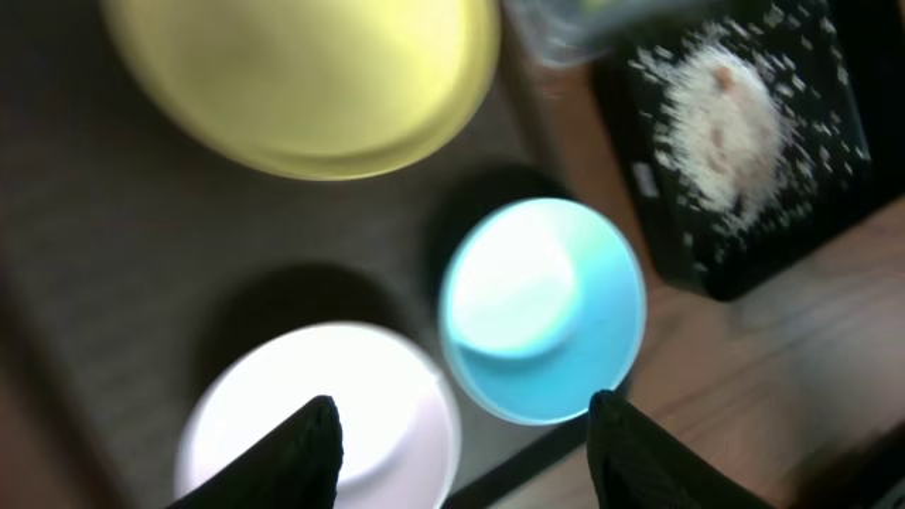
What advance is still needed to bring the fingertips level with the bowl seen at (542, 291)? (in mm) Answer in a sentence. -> The axial distance from the jaws to the bowl seen at (542, 291) is 174mm.
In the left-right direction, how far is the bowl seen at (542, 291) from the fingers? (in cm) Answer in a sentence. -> With respect to the gripper tips, the lateral displacement of the bowl seen at (542, 291) is 5.3cm to the right.
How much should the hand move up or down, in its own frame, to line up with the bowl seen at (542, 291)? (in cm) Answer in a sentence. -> The up/down move of the end effector in its own frame that lines it up with the bowl seen at (542, 291) is 7.2cm down.
